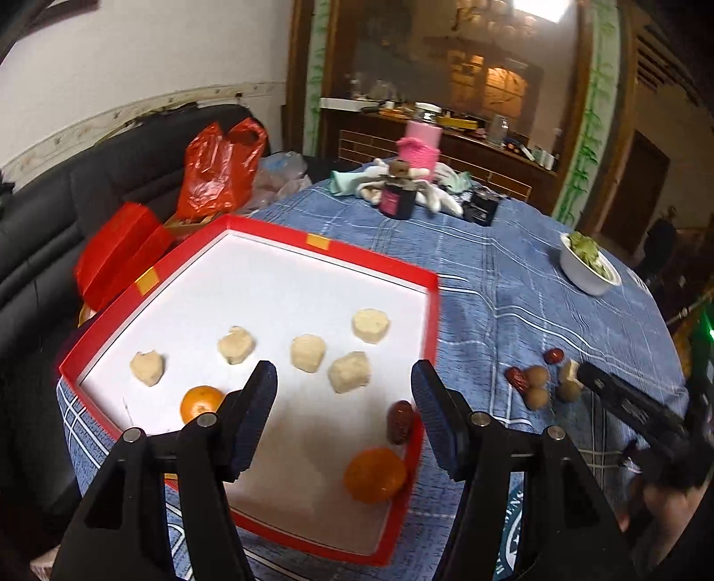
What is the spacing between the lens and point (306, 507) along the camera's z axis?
12.5 cm

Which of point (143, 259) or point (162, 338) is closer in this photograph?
point (162, 338)

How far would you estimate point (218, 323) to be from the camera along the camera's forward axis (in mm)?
218

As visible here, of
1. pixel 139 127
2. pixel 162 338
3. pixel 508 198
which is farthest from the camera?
pixel 139 127

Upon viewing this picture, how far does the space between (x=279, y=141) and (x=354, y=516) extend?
6.304 ft

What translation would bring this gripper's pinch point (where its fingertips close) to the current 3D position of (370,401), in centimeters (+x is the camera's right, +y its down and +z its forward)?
(1.9, 4.3, 5.5)

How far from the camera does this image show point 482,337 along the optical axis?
244 mm

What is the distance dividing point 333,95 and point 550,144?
112.6 centimetres

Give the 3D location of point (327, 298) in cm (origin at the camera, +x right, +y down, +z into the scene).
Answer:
(-1.5, 0.5, 25.9)

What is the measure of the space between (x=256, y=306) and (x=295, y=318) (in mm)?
38

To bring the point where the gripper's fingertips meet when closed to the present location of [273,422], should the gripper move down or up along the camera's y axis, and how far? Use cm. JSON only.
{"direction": "down", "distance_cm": 5.0}

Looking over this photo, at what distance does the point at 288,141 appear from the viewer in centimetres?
152.5

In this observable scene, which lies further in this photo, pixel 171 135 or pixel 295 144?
pixel 295 144

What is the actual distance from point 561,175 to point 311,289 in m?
1.244

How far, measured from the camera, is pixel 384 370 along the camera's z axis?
208 millimetres

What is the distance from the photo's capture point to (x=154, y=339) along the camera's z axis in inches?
7.53

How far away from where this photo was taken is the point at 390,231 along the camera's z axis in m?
0.362

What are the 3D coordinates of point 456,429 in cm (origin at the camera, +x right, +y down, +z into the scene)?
(3.3, 4.0, 6.9)

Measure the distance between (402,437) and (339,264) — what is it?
0.191 meters

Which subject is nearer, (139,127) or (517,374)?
(517,374)

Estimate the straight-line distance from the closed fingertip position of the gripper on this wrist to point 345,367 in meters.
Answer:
0.049

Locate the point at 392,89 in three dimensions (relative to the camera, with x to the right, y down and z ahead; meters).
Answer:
(0.255, -1.056, 1.130)

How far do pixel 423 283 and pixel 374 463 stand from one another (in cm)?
19.6

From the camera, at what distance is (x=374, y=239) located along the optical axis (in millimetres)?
348

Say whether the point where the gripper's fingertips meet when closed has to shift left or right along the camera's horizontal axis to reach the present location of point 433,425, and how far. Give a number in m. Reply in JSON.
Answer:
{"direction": "right", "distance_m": 0.031}

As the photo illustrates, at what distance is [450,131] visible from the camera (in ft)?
3.299

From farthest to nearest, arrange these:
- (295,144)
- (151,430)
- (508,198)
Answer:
1. (295,144)
2. (508,198)
3. (151,430)
